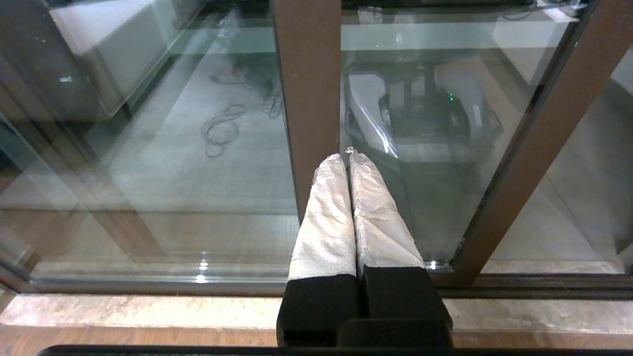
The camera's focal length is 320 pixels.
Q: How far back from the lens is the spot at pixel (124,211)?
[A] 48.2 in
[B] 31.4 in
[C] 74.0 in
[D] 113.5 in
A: B
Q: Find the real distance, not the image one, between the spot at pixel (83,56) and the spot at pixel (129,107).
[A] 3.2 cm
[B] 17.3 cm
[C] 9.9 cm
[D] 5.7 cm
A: C
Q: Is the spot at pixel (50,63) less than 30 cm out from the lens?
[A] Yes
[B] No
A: B
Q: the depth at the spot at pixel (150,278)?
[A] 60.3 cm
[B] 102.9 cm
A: B
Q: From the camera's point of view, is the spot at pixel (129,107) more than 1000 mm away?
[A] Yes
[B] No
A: B
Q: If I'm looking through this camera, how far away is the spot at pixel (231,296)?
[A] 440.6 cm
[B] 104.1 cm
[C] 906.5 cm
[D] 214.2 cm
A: B
